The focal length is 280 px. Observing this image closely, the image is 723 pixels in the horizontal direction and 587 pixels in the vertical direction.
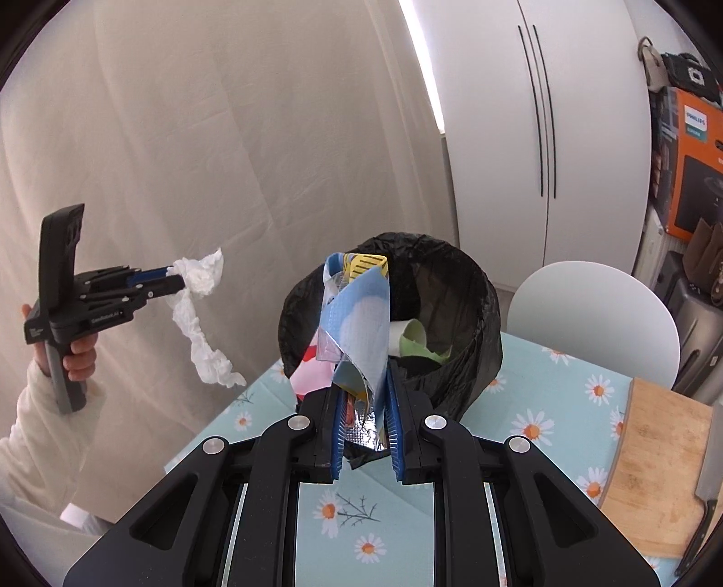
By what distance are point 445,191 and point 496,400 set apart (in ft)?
3.934

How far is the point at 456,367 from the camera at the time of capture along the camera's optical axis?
0.701ft

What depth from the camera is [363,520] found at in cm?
26.1

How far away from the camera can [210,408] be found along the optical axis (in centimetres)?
62.9

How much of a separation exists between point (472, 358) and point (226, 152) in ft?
2.045

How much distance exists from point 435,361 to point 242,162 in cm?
58.2

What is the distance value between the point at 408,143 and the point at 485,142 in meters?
0.411

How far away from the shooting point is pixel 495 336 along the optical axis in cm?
24.2

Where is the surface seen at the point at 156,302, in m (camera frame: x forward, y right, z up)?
(0.485, -0.442, -0.016)

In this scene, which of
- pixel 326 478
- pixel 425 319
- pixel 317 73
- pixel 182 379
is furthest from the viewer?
pixel 317 73

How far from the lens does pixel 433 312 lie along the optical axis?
413 millimetres

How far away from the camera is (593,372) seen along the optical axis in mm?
309

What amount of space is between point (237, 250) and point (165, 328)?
253 mm

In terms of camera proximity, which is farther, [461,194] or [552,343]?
[461,194]

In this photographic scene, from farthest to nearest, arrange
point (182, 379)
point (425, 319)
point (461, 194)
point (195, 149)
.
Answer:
point (461, 194), point (182, 379), point (195, 149), point (425, 319)

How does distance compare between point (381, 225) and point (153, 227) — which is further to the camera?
point (381, 225)

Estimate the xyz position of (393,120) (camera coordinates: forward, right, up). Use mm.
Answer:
(876, 118, 631)

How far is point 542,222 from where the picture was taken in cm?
109.8

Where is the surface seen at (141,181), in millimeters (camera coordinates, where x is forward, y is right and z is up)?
(400, -441, 229)

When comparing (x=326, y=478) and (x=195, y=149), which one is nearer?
(x=326, y=478)

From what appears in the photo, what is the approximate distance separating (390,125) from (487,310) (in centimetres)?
88.5

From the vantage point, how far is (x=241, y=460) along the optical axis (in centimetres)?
6.3

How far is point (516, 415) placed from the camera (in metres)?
0.314
